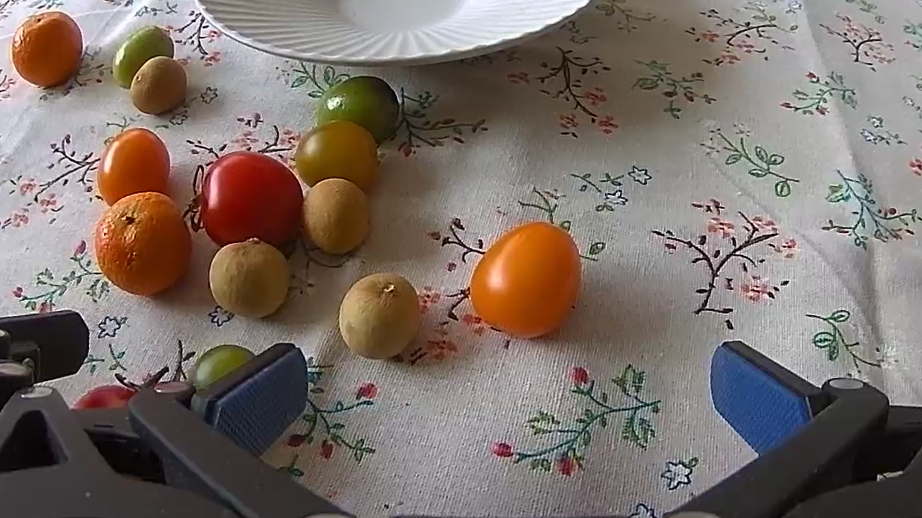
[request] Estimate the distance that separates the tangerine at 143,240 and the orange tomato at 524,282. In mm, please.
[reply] 127
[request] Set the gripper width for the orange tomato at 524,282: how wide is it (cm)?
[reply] 3.1
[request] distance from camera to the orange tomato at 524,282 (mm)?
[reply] 182
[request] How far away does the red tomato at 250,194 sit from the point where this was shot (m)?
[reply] 0.197
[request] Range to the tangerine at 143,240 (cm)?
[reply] 18.2
